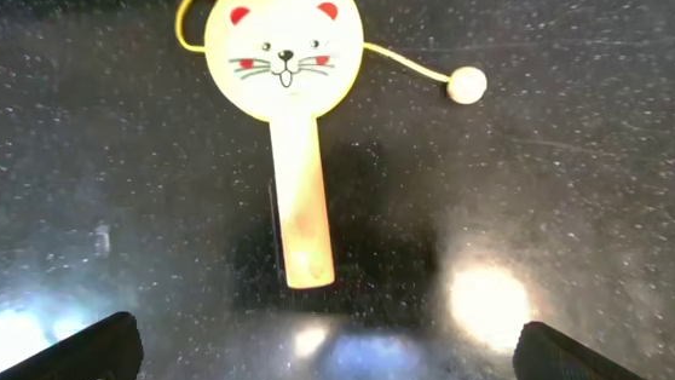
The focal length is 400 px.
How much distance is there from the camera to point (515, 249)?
13.5 cm

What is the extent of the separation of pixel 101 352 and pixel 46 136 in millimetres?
95

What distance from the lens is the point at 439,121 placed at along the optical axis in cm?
13.5

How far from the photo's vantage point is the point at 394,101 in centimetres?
13.5

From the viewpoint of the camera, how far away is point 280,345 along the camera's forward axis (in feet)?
0.448

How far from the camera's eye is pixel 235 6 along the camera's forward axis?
0.422 ft

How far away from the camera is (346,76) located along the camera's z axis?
128mm

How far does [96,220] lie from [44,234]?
0.020 metres

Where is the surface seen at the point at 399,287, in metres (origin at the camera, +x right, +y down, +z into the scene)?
(0.021, 0.034, 0.136)

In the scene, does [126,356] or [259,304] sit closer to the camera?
[126,356]

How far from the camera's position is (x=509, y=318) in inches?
5.35

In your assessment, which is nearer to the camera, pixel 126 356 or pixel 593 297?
pixel 126 356

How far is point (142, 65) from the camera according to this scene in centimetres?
13.5

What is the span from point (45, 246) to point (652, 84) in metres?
0.216

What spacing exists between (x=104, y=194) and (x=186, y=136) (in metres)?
0.036

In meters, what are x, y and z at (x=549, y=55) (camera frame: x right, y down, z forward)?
(0.070, -0.045, 0.134)

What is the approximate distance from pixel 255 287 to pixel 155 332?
40 millimetres

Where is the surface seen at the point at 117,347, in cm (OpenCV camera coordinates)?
(-4.8, 3.5, 8.4)

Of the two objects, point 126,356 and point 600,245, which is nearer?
point 126,356

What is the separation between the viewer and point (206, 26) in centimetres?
12.8

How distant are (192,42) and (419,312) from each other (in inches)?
4.75
